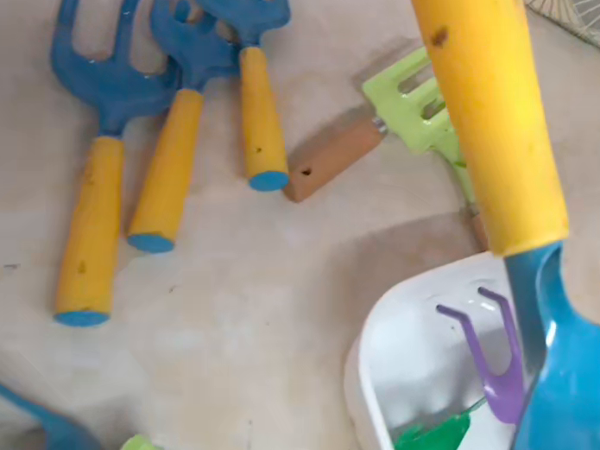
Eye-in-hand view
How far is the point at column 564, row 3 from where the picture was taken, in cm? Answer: From the lens, the point at column 564, row 3 is about 54.7 centimetres away.
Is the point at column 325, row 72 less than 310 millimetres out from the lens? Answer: no
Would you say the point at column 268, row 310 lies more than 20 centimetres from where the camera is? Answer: yes
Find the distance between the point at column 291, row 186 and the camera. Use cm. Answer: From the lens, the point at column 291, row 186 is about 42.6 centimetres away.
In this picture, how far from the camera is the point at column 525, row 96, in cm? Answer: The camera sees the point at column 525, row 96 at a depth of 10.8 centimetres.
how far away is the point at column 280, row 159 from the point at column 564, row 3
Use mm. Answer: The distance of the point at column 564, row 3 from the point at column 280, row 159 is about 356 millimetres.
